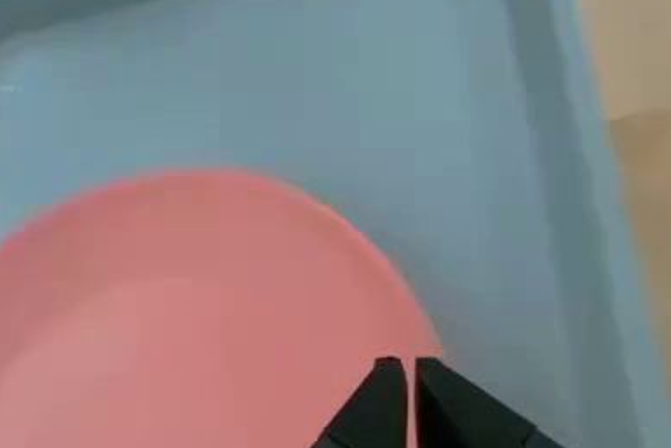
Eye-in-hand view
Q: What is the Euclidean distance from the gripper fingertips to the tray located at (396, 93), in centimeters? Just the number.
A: 17.4
